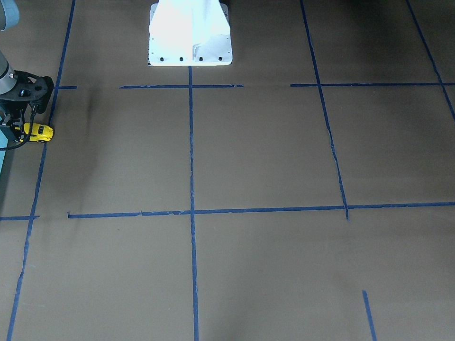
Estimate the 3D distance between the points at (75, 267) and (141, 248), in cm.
15.7
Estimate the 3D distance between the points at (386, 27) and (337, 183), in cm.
64.2
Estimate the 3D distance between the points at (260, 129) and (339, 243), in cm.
37.3
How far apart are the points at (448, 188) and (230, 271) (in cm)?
63.5
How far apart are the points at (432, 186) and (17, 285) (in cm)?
107.7
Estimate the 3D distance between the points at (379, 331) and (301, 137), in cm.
51.8
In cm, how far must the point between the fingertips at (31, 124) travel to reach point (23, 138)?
5.9
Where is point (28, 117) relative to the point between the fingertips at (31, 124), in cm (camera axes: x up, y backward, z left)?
2.9, -6.6, 4.4
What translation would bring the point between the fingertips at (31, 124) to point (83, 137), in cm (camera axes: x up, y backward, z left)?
-2.8, -4.7, -11.8
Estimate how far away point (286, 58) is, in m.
1.062
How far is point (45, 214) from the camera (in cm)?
81.6
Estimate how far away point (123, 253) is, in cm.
78.4
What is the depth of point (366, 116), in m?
0.974
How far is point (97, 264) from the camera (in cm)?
77.6
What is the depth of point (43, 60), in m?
1.012
